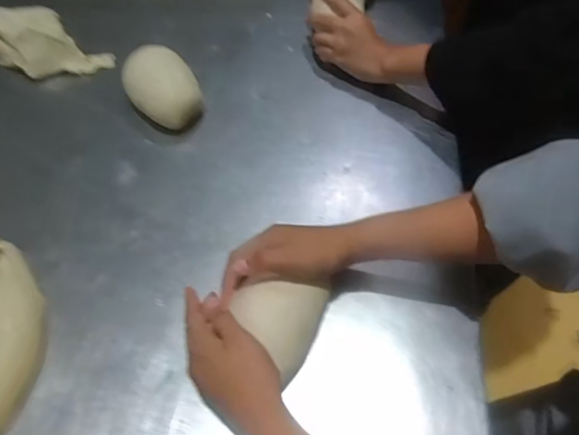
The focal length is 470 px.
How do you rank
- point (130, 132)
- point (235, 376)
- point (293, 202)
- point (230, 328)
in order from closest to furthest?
point (235, 376) < point (230, 328) < point (293, 202) < point (130, 132)

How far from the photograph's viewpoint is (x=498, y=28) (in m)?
0.522

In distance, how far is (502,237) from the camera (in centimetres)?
37.3

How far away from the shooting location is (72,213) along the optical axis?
568mm

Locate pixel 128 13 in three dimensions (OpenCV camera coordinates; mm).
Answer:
(-271, -344, 788)

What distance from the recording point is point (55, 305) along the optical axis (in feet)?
1.616

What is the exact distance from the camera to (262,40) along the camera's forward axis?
2.343 ft

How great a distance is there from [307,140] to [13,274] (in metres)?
0.371

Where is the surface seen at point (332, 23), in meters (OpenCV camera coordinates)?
(0.058, -0.264, 0.638)

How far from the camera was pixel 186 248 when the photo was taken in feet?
1.774

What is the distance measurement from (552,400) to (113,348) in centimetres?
50.5

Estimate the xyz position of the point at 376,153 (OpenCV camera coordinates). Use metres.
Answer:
(0.111, -0.082, 0.598)

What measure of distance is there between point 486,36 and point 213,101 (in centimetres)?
35.3

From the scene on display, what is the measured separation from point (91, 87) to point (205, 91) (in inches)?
6.74

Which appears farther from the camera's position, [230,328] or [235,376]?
[230,328]

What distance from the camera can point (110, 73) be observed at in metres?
0.693

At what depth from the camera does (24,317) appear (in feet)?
1.540

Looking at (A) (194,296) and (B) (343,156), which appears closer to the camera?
(A) (194,296)

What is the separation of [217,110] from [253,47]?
13.4 cm

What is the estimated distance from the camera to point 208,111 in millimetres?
638

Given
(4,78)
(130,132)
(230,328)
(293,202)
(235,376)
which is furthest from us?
(4,78)

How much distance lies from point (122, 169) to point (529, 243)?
470 millimetres
